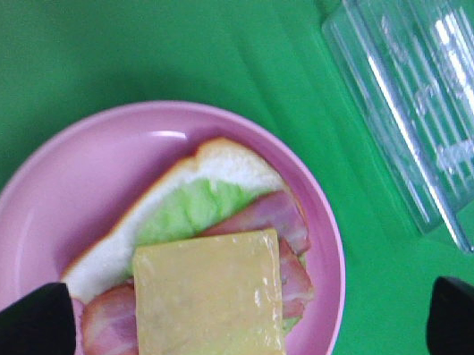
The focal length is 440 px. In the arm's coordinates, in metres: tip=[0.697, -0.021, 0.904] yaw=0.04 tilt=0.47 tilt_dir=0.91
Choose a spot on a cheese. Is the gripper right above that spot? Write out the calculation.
Cheese: at (210, 304)
Where the gripper would land: (173, 248)
Offset right in the image ≈ 0.022 m
Offset up in the image ≈ -0.033 m
Image right, in the arm's axes = (cos(yaw), sin(yaw)) = (cos(0.04), sin(0.04)) = (0.999, 0.040)
Image up, in the arm's axes = (-sin(yaw), cos(yaw)) = (-0.040, 0.999)
Move = offset right × image right + offset up × image up = 0.022 × (0.999, 0.040) + (-0.033) × (-0.040, 0.999) = (0.023, -0.032) m
New position = tip + move = (0.697, -0.021) + (0.023, -0.032) = (0.720, -0.053) m
Length of the move = √(0.023² + (-0.032)²) = 0.039 m
Lined up (within 0.02 m)? 0.039 ≥ 0.02, so no
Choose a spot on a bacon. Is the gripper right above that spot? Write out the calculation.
Bacon: at (108, 316)
Where the gripper would land: (173, 248)
Offset right in the image ≈ -0.033 m
Offset up in the image ≈ -0.037 m
Image right, in the arm's axes = (cos(yaw), sin(yaw)) = (cos(0.04), sin(0.04)) = (0.999, 0.040)
Image up, in the arm's axes = (-sin(yaw), cos(yaw)) = (-0.040, 0.999)
Move = offset right × image right + offset up × image up = -0.033 × (0.999, 0.040) + (-0.037) × (-0.040, 0.999) = (-0.031, -0.038) m
New position = tip + move = (0.697, -0.021) + (-0.031, -0.038) = (0.666, -0.059) m
Length of the move = √((-0.031)² + (-0.038)²) = 0.049 m
Lined up (within 0.02 m)? 0.049 ≥ 0.02, so no
